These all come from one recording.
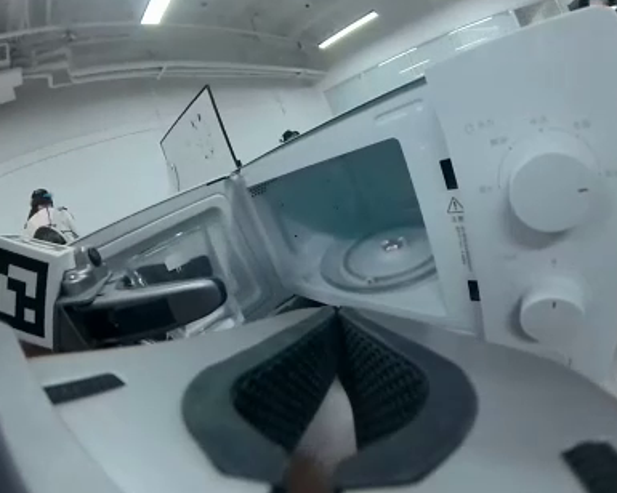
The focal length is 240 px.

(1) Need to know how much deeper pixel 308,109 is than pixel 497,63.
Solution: Pixel 308,109 sits 4.56 meters further back.
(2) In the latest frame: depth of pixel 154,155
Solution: It's 2.91 meters away.
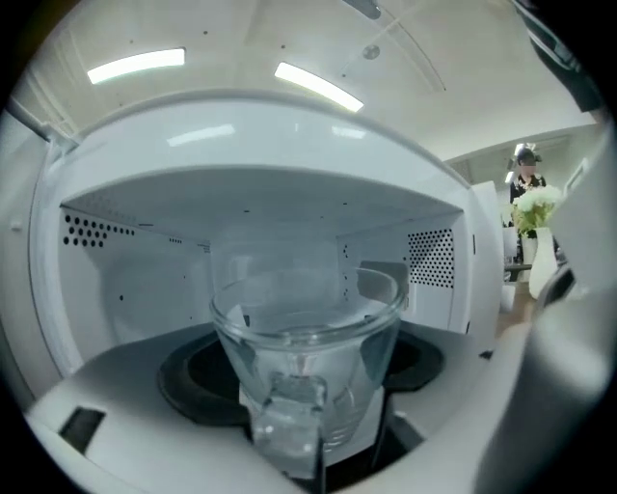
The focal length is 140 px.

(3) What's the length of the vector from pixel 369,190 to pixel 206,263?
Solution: About 0.28 meters.
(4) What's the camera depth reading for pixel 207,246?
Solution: Approximately 0.24 meters.
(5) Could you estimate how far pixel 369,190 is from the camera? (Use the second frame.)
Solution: The depth is 0.08 meters.
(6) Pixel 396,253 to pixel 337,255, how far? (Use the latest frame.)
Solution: Roughly 0.18 meters.
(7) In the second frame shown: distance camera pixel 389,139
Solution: About 0.06 meters from the camera.
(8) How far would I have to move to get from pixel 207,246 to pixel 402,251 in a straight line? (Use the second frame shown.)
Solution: approx 0.33 meters
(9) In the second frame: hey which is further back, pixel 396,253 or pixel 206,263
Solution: Pixel 206,263, it's more distant.
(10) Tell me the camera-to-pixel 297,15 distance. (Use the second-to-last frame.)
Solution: Depth: 3.33 meters.
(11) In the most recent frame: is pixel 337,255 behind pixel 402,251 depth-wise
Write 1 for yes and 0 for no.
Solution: 1
